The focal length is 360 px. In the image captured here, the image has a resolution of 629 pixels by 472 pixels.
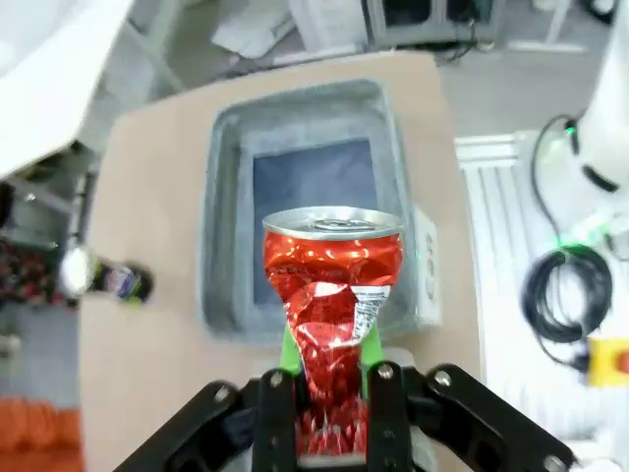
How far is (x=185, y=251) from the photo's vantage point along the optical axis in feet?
1.56

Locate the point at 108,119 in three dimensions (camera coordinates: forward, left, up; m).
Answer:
(1.585, 1.094, 0.643)

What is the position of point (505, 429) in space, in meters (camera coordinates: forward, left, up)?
(0.076, -0.050, -0.050)

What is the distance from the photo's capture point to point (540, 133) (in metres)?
0.52

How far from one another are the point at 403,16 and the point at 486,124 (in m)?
0.60

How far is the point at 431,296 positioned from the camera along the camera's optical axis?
348 millimetres

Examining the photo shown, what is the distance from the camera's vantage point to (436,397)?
9.5 cm

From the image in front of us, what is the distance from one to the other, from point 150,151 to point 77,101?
38.9 centimetres

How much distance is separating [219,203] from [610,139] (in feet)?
1.54

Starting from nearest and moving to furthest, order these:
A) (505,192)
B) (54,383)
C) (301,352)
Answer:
1. (301,352)
2. (505,192)
3. (54,383)

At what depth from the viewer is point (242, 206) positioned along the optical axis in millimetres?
456

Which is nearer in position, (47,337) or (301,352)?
(301,352)

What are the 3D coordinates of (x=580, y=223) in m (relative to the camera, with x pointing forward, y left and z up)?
(0.425, -0.391, 0.026)

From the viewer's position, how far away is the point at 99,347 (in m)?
0.47

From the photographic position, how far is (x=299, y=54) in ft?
5.41

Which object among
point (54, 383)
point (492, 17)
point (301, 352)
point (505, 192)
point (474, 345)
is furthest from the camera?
point (54, 383)

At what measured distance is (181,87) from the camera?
5.448 feet

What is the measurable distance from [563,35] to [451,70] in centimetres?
74.3

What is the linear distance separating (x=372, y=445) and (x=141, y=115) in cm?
67.7

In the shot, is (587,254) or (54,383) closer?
(587,254)

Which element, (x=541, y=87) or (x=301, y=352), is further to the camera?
(x=541, y=87)

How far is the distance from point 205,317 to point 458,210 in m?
0.31

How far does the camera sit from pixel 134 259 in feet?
1.63
